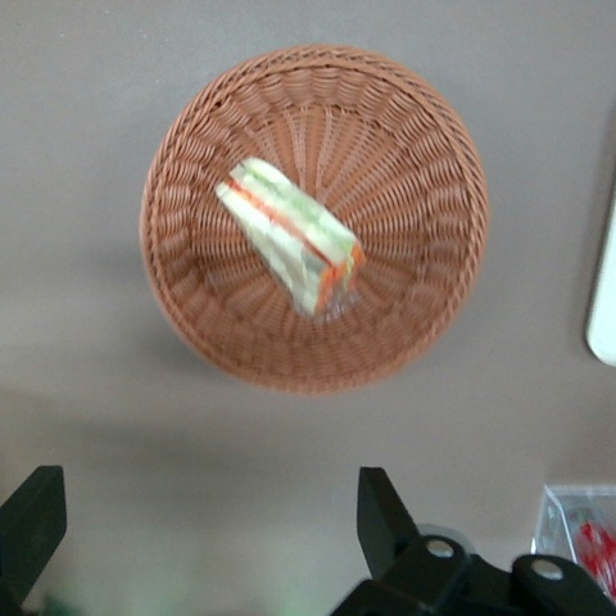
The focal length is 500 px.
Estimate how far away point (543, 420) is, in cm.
52.8
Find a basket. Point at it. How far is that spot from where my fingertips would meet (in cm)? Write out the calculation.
Where the fingertips would meet: pixel (215, 474), depth: about 16.3 cm
Basket: pixel (367, 137), depth: about 43.8 cm
Ahead = object depth - fingertip depth = 43.8 - 16.3 = 27.5 cm
Right of the fingertips: about 11.4 cm
Down from the fingertips: about -20.8 cm
Total distance = sqrt(ahead^2 + right^2 + down^2) = sqrt(27.5^2 + 11.4^2 + (-20.8)^2) = 36.3 cm
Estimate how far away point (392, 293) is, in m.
0.477
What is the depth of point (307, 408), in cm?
53.4
